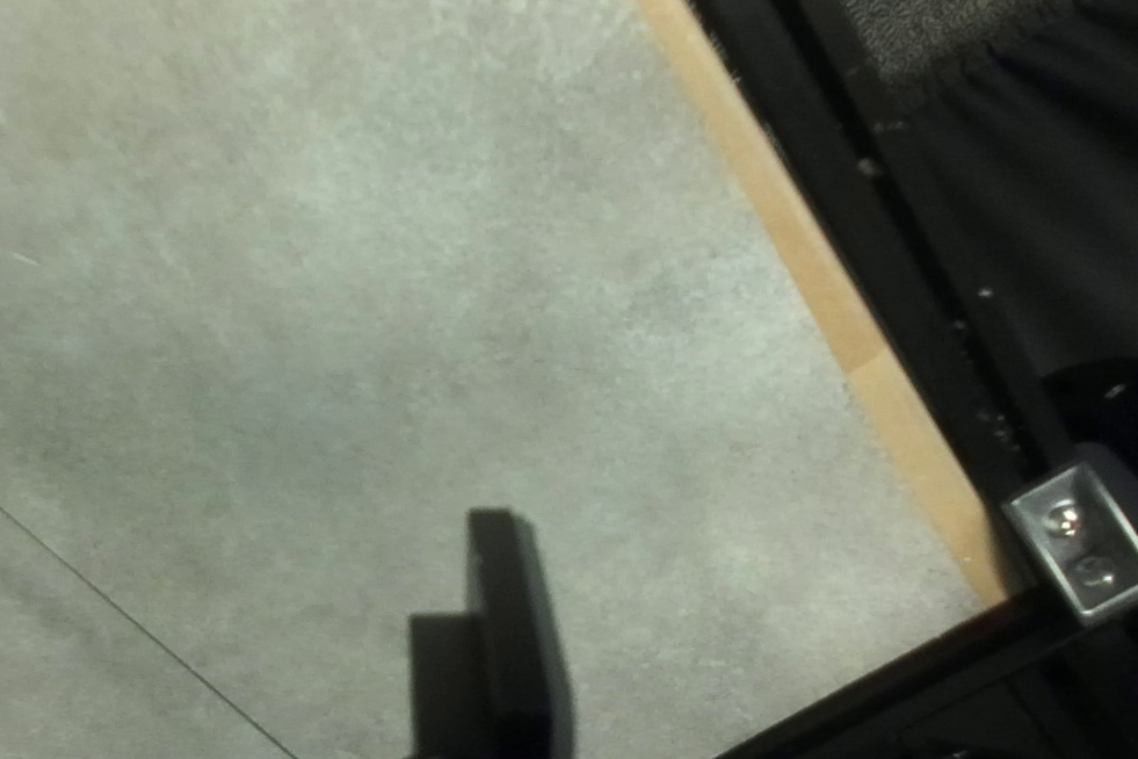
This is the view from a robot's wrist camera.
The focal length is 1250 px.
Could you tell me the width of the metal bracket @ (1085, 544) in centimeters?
2.1 cm
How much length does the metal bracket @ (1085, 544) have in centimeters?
3.4 cm
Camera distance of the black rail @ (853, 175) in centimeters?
24.3 cm
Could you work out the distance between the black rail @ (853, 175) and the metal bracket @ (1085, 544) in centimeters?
10.5 cm
